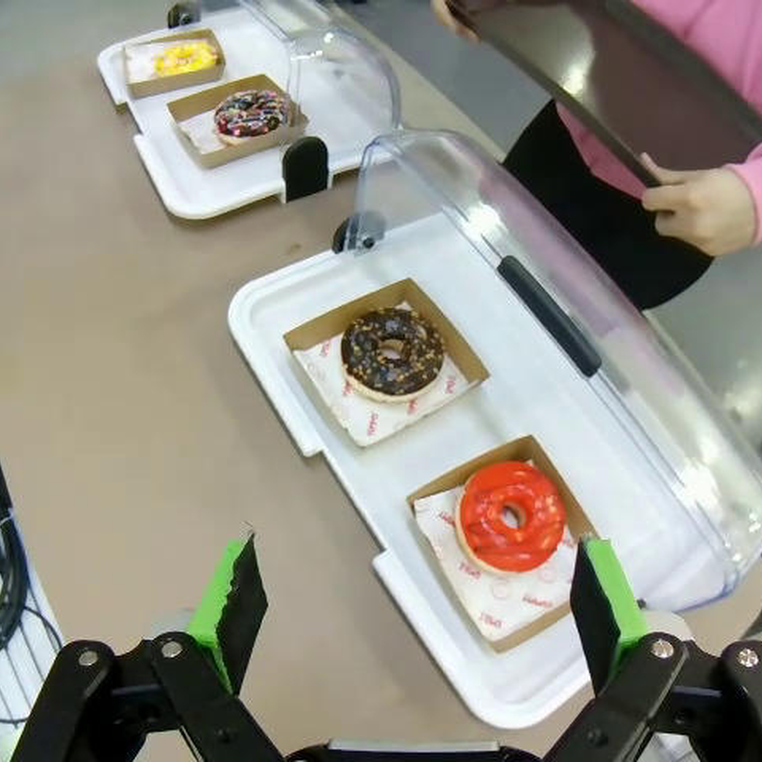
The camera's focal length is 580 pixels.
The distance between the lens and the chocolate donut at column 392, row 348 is 51.0 centimetres.
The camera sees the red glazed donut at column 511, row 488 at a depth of 45.7 centimetres.
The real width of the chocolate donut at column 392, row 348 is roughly 9.0 centimetres.
